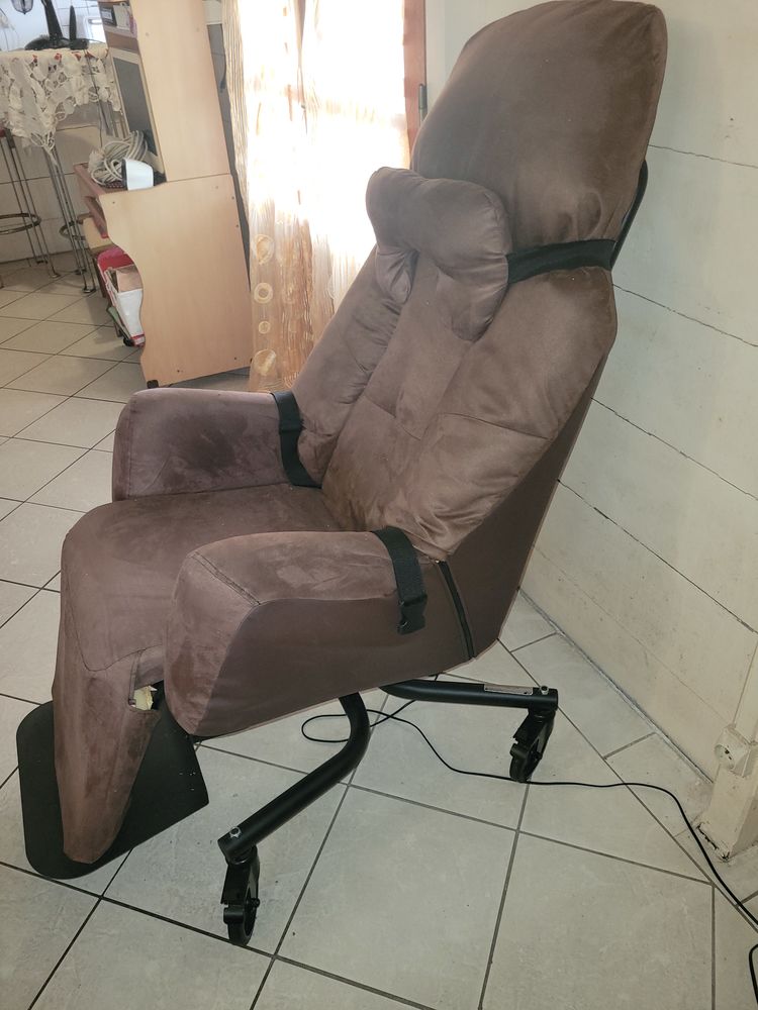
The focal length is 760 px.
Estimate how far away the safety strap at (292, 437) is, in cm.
154.2
